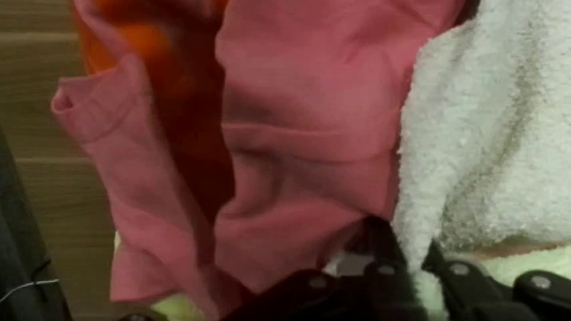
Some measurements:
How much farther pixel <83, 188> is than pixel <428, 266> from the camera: 53.3 cm.
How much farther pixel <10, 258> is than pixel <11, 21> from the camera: 123.2 cm.
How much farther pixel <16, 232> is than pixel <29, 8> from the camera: 118.9 cm.
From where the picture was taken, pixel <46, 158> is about 66.6 cm away.
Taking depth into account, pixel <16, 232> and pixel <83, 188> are 132.9 cm apart.
